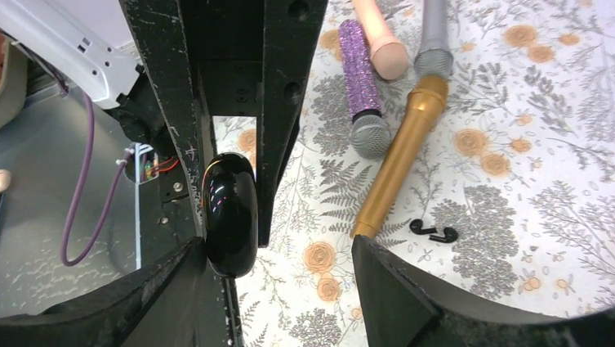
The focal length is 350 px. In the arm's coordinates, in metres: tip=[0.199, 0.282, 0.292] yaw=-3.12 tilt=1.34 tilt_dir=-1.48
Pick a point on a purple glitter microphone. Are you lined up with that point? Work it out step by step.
Purple glitter microphone: pixel (372, 138)
Where the gripper would land if lowered vertically: (353, 323)
Offset right in the picture ≈ 0.048 m
Offset up in the picture ≈ 0.209 m
Picture right, in the arm's axes = (cos(yaw), sin(yaw)) = (cos(-3.12), sin(-3.12)) = (-1.000, -0.022)
Picture up, in the arm's axes = (-sin(yaw), cos(yaw)) = (0.022, -1.000)
Move = offset right × picture right + offset up × picture up = 0.048 × (-1.000, -0.022) + 0.209 × (0.022, -1.000) = (-0.043, -0.210) m
New position = tip + move = (0.199, 0.282) + (-0.043, -0.210) = (0.156, 0.072) m
Distance to move = √((-0.043)² + (-0.210)²) = 0.214 m
Lined up (within 0.02 m)? 0.214 ≥ 0.02, so no
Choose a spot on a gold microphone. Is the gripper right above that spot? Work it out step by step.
Gold microphone: pixel (428, 96)
Where the gripper would land if lowered vertically: (353, 323)
Offset right in the picture ≈ 0.121 m
Offset up in the picture ≈ 0.257 m
Picture right, in the arm's axes = (cos(yaw), sin(yaw)) = (cos(-3.12), sin(-3.12)) = (-1.000, -0.022)
Picture up, in the arm's axes = (-sin(yaw), cos(yaw)) = (0.022, -1.000)
Move = offset right × picture right + offset up × picture up = 0.121 × (-1.000, -0.022) + 0.257 × (0.022, -1.000) = (-0.115, -0.260) m
New position = tip + move = (0.199, 0.282) + (-0.115, -0.260) = (0.084, 0.022) m
Distance to move = √((-0.115)² + (-0.260)²) = 0.284 m
Lined up (within 0.02 m)? 0.284 ≥ 0.02, so no
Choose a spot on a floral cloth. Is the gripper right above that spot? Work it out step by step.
Floral cloth: pixel (514, 180)
Where the gripper would land if lowered vertically: (353, 323)
Offset right in the picture ≈ 0.200 m
Offset up in the picture ≈ 0.150 m
Picture right, in the arm's axes = (cos(yaw), sin(yaw)) = (cos(-3.12), sin(-3.12)) = (-1.000, -0.022)
Picture up, in the arm's axes = (-sin(yaw), cos(yaw)) = (0.022, -1.000)
Move = offset right × picture right + offset up × picture up = 0.200 × (-1.000, -0.022) + 0.150 × (0.022, -1.000) = (-0.197, -0.154) m
New position = tip + move = (0.199, 0.282) + (-0.197, -0.154) = (0.002, 0.128) m
Distance to move = √((-0.197)² + (-0.154)²) = 0.250 m
Lined up (within 0.02 m)? 0.250 ≥ 0.02, so no
